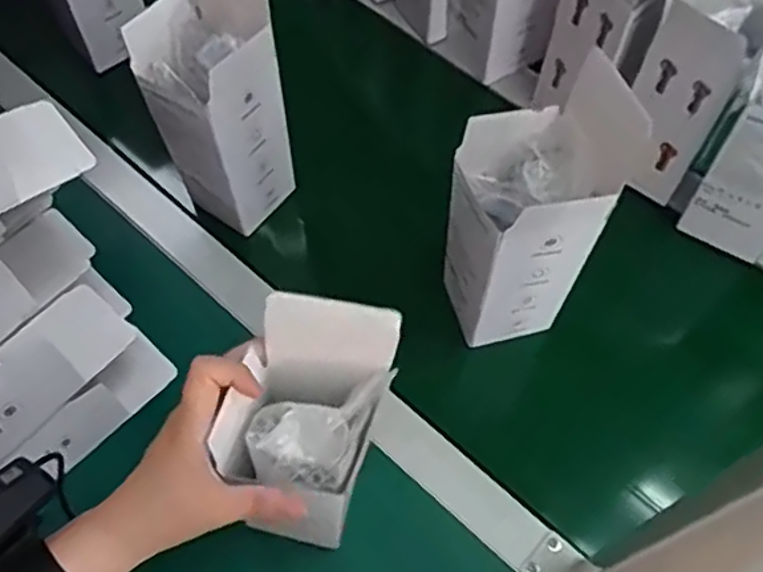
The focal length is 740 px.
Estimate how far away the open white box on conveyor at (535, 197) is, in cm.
52.3
